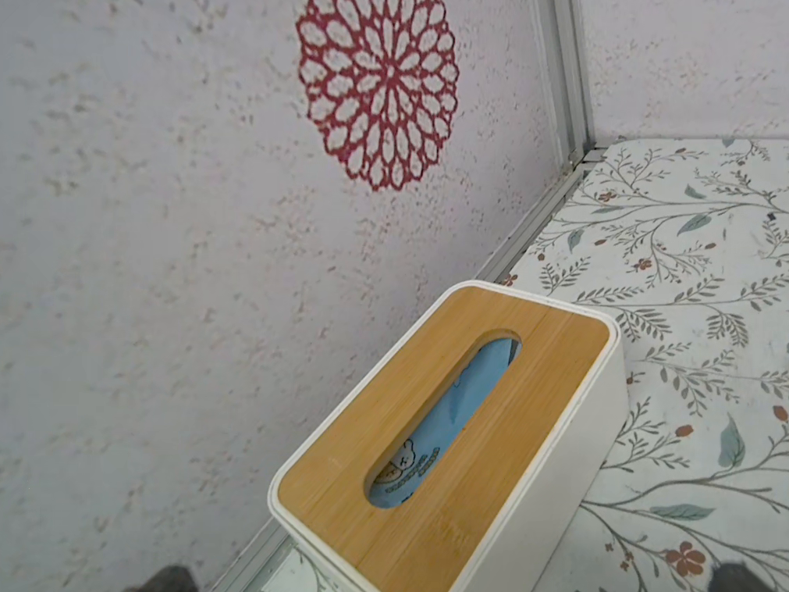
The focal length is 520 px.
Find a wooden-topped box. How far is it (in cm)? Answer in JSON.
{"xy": [437, 561], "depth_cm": 21.6}
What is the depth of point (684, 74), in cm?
53.5
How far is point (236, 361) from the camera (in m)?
0.352
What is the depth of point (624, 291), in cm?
39.1
